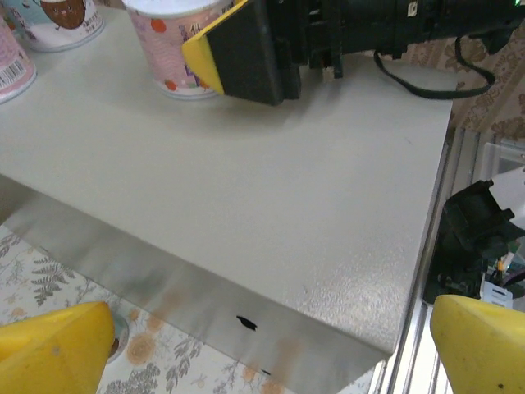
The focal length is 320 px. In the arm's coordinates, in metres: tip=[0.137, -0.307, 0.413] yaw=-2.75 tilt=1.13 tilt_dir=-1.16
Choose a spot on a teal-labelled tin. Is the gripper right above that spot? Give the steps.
Teal-labelled tin: pixel (52, 25)
Going straight down, the gripper lands at: (277, 353)
Gap right in the picture ≈ -0.187 m
Gap up in the picture ≈ 0.256 m
Picture right, in the arm's axes = (cos(yaw), sin(yaw)) = (cos(-2.75), sin(-2.75)) = (-0.924, -0.382)
Picture up, in the arm's axes = (-sin(yaw), cos(yaw)) = (0.382, -0.924)
Move = gap right × picture right + gap up × picture up = -0.187 × (-0.924, -0.382) + 0.256 × (0.382, -0.924) = (0.271, -0.165) m
Target = tip + move = (0.137, -0.307) + (0.271, -0.165) = (0.408, -0.472) m
Distance to move = √(0.271² + (-0.165)²) = 0.317 m
Lined up (within 0.02 m)? 0.317 ≥ 0.02, so no
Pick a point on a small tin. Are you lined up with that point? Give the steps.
Small tin: pixel (17, 67)
Going straight down, the gripper lands at: (277, 353)
Gap right in the picture ≈ -0.198 m
Gap up in the picture ≈ 0.203 m
Picture right, in the arm's axes = (cos(yaw), sin(yaw)) = (cos(-2.75), sin(-2.75)) = (-0.924, -0.382)
Picture up, in the arm's axes = (-sin(yaw), cos(yaw)) = (0.382, -0.924)
Move = gap right × picture right + gap up × picture up = -0.198 × (-0.924, -0.382) + 0.203 × (0.382, -0.924) = (0.260, -0.112) m
Target = tip + move = (0.137, -0.307) + (0.260, -0.112) = (0.397, -0.419) m
Distance to move = √(0.260² + (-0.112)²) = 0.283 m
Lined up (within 0.02 m)? 0.283 ≥ 0.02, so no
